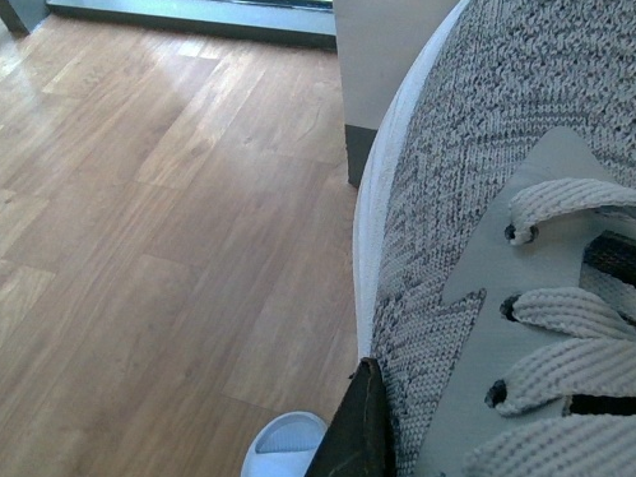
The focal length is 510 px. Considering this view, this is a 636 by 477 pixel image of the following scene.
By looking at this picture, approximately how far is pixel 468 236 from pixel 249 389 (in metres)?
0.57

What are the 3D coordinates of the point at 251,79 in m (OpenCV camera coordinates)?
(-0.130, -0.312, 1.027)

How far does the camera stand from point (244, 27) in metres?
1.11

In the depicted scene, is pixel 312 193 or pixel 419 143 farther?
pixel 312 193

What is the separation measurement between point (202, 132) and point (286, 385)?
527mm

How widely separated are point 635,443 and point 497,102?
6.5cm

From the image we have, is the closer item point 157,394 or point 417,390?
point 417,390

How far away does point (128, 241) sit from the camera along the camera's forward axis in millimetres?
800

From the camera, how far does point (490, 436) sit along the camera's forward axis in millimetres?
66

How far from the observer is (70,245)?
814 mm

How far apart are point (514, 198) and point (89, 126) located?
3.478ft

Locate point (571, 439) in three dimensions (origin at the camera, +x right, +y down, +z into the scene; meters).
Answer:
(0.031, 0.024, 0.058)

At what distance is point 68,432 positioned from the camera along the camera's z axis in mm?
614

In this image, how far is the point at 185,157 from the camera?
0.91 metres

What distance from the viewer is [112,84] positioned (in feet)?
3.58

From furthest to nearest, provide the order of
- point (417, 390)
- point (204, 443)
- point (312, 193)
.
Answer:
point (312, 193) > point (204, 443) > point (417, 390)

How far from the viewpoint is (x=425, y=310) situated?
8.3 centimetres

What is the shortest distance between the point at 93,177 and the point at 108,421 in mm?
461

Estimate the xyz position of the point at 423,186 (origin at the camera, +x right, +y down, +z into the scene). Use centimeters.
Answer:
(2.1, -1.0, 10.0)

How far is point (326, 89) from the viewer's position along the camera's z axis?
3.178ft

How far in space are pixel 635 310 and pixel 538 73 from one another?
49 mm

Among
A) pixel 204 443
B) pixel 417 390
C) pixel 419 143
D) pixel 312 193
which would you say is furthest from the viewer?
pixel 312 193

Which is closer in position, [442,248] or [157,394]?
[442,248]
